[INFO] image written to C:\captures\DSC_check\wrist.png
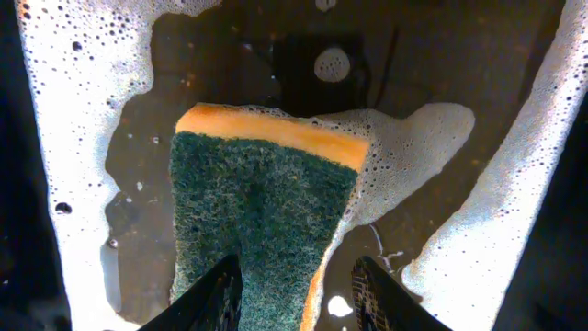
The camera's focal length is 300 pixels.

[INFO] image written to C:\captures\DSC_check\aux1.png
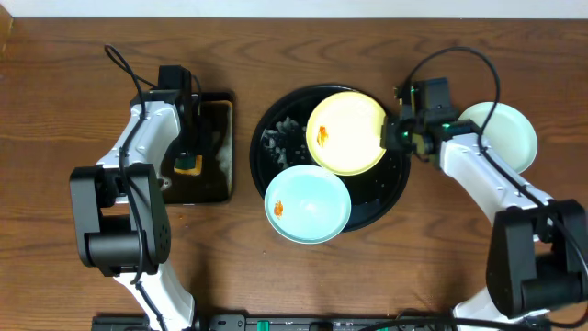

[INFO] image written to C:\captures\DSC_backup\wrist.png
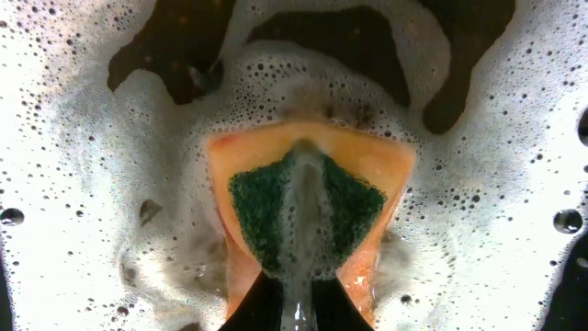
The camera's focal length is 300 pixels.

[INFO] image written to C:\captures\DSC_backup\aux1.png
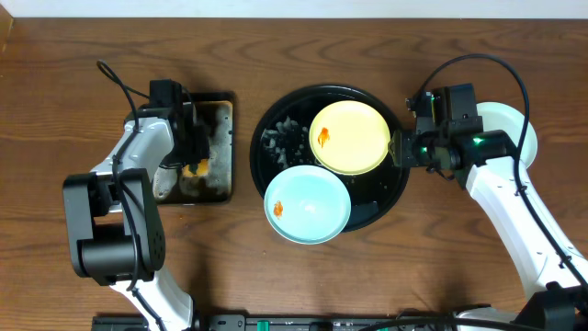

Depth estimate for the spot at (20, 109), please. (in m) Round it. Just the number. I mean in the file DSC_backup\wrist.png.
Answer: 0.08
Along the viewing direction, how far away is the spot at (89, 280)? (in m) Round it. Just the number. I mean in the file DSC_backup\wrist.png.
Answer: 0.10
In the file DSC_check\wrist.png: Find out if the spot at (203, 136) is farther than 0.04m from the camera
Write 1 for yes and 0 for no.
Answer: 1
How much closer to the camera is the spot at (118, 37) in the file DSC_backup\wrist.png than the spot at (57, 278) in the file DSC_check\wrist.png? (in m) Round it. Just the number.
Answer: 0.04
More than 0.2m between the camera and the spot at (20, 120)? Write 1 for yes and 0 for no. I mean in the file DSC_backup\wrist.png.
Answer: 0
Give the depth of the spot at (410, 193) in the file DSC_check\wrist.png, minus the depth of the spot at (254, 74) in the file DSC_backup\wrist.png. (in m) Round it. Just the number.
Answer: 0.02
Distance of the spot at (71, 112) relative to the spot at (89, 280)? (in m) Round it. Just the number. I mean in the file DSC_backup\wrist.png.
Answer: 0.05
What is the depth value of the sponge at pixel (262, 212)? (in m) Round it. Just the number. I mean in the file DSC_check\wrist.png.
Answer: 0.09
